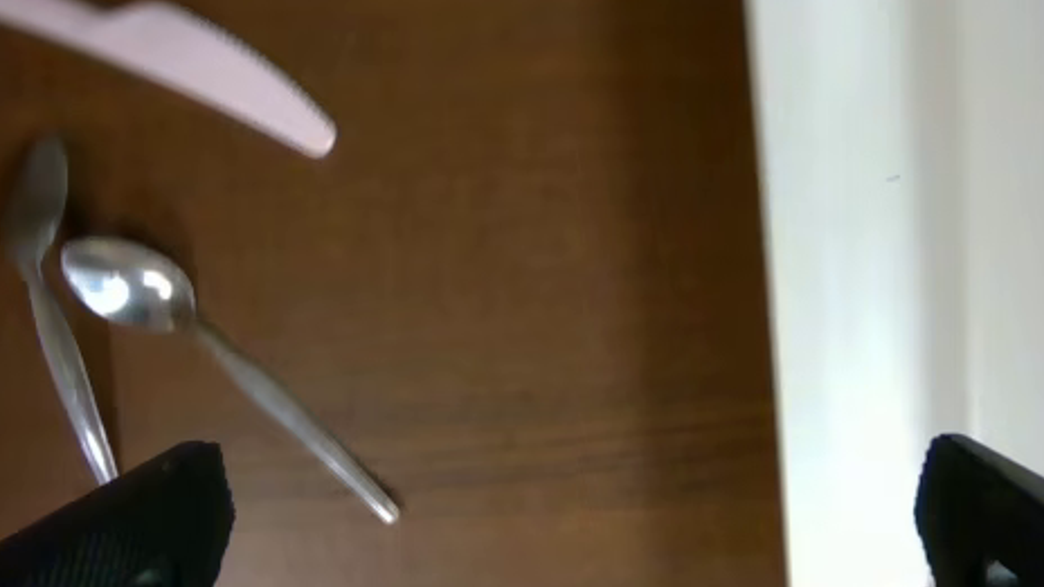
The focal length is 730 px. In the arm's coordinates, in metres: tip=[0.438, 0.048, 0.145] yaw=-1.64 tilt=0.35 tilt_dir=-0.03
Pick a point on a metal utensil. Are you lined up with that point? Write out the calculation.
Metal utensil: pixel (39, 196)
Spot straight below the gripper: (582, 267)
Error right in the image ≈ -0.183 m
Error up in the image ≈ 0.023 m
Image right, in the arm's axes = (cos(yaw), sin(yaw)) = (cos(-1.64), sin(-1.64)) = (-0.069, -0.998)
Image up, in the arm's axes = (-sin(yaw), cos(yaw)) = (0.998, -0.069)
Move = error right * image right + error up * image up = -0.183 * (-0.069, -0.998) + 0.023 * (0.998, -0.069) = (0.036, 0.181) m
Target = tip + move = (0.438, 0.048) + (0.036, 0.181) = (0.474, 0.229) m
Distance to move = sqrt(0.036^2 + 0.181^2) = 0.185 m
Lined up (within 0.02 m)? 0.185 >= 0.02, so no
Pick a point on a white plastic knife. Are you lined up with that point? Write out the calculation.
White plastic knife: pixel (149, 37)
Spot straight below the gripper: (582, 267)
Error right in the image ≈ -0.142 m
Error up in the image ≈ 0.076 m
Image right, in the arm's axes = (cos(yaw), sin(yaw)) = (cos(-1.64), sin(-1.64)) = (-0.069, -0.998)
Image up, in the arm's axes = (-sin(yaw), cos(yaw)) = (0.998, -0.069)
Move = error right * image right + error up * image up = -0.142 * (-0.069, -0.998) + 0.076 * (0.998, -0.069) = (0.086, 0.136) m
Target = tip + move = (0.438, 0.048) + (0.086, 0.136) = (0.524, 0.184) m
Distance to move = sqrt(0.086^2 + 0.136^2) = 0.161 m
Lined up (within 0.02 m)? 0.161 >= 0.02, so no
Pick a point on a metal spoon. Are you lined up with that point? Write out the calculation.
Metal spoon: pixel (129, 284)
Spot straight below the gripper: (582, 267)
Error right in the image ≈ -0.155 m
Error up in the image ≈ -0.007 m
Image right, in the arm's axes = (cos(yaw), sin(yaw)) = (cos(-1.64), sin(-1.64)) = (-0.069, -0.998)
Image up, in the arm's axes = (-sin(yaw), cos(yaw)) = (0.998, -0.069)
Move = error right * image right + error up * image up = -0.155 * (-0.069, -0.998) + (-0.007) * (0.998, -0.069) = (0.004, 0.155) m
Target = tip + move = (0.438, 0.048) + (0.004, 0.155) = (0.442, 0.203) m
Distance to move = sqrt(0.004^2 + 0.155^2) = 0.155 m
Lined up (within 0.02 m)? 0.155 >= 0.02, so no
